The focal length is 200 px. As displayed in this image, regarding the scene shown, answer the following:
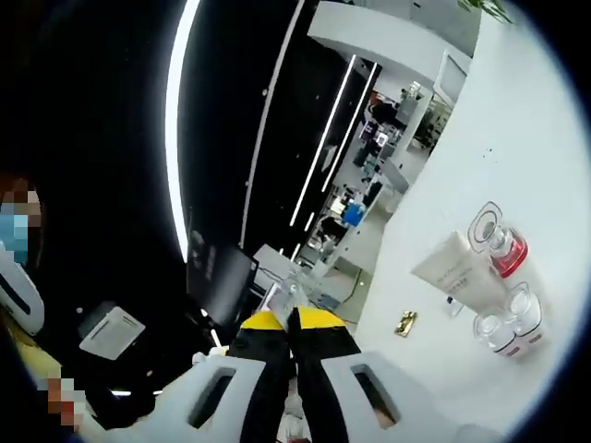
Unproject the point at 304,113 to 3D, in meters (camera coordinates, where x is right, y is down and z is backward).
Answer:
(0.242, -2.246, -3.566)

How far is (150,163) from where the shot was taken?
160.3 cm

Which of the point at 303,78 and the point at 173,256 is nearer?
the point at 173,256

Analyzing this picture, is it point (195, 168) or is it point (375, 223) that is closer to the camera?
point (195, 168)

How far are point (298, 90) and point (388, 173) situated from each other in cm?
236.5

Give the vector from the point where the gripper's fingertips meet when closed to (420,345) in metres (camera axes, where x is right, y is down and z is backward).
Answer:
(0.234, 0.181, -0.131)

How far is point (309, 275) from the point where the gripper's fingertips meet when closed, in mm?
3988

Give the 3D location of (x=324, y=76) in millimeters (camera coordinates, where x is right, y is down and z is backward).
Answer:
(688, -3138, -3294)

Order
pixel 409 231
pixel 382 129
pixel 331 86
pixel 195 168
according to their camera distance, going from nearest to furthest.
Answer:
pixel 409 231, pixel 195 168, pixel 331 86, pixel 382 129

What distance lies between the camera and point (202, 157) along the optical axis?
2.233 m

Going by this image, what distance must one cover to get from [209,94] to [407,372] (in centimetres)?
260.3

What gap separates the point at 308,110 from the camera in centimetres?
363.0

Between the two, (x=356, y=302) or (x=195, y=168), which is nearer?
(x=195, y=168)

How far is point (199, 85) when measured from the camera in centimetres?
157.3

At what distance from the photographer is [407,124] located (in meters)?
2.649

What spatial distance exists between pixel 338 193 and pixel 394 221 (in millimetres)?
4889

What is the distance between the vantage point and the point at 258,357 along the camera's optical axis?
0.061 m

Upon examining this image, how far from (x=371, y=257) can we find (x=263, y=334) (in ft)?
9.949

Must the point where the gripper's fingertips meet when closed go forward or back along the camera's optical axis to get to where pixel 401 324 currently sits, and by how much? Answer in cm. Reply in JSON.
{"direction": "forward", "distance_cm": 24.8}

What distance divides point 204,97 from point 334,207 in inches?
184.77

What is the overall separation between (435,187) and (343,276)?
3461 mm

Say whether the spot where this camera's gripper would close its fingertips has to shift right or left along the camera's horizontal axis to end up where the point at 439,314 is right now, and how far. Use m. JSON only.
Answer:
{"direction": "right", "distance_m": 0.271}

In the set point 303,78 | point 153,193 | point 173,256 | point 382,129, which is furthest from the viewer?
point 382,129

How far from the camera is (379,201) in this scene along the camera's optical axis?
2.697 meters

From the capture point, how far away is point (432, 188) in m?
0.620

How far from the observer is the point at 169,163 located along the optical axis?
60.45 inches

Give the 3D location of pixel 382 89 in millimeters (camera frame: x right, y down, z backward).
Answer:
(2598, -3819, -4238)
